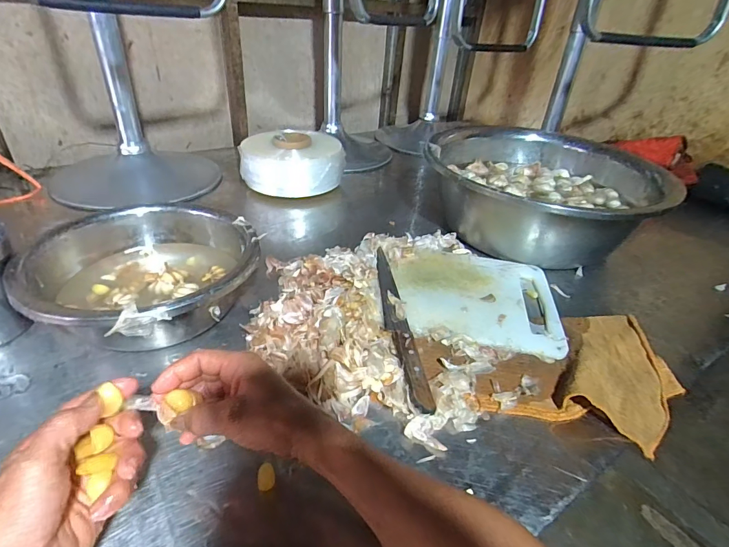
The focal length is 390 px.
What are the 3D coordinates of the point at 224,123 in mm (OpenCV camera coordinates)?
(-451, -484, 1260)

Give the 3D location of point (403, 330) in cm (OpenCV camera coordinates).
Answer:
(5.6, 8.1, 55.5)

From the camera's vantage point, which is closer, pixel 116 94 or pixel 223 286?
pixel 223 286

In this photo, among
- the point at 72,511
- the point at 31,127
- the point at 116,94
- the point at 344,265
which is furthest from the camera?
the point at 31,127

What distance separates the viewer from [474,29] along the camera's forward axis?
4.978 ft

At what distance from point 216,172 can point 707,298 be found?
1129 mm

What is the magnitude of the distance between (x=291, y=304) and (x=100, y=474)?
28.0 centimetres

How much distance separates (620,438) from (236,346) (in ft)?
1.625

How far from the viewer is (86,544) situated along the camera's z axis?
11.21 inches

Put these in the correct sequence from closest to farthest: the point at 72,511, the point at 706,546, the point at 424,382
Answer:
1. the point at 72,511
2. the point at 424,382
3. the point at 706,546

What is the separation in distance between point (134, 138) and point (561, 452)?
103.8 cm

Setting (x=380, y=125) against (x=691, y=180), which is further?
(x=380, y=125)

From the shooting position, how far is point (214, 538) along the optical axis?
13.74 inches

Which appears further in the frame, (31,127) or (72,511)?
(31,127)

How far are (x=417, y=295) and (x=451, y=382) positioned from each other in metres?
0.171

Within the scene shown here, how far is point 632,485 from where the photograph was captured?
4.190 ft

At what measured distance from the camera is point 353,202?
956 millimetres

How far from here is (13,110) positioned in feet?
3.201

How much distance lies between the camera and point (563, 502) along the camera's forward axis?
389mm

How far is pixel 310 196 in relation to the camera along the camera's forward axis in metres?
0.965

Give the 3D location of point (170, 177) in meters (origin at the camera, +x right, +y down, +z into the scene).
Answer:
(-0.470, -0.232, 0.946)

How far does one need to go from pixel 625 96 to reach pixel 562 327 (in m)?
0.973

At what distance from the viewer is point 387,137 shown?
157.9 centimetres
